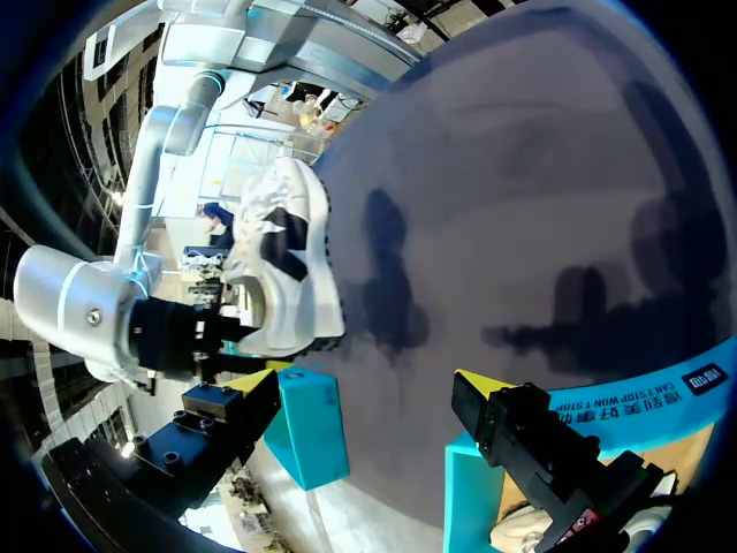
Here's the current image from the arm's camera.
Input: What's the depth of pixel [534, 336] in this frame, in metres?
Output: 0.233
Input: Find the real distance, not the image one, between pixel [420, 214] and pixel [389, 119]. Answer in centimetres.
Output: 25.3
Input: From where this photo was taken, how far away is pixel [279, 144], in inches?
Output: 115.6
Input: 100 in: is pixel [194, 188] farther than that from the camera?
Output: No.
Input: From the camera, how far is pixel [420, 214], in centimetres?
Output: 38.0
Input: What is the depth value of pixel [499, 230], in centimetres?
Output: 27.6
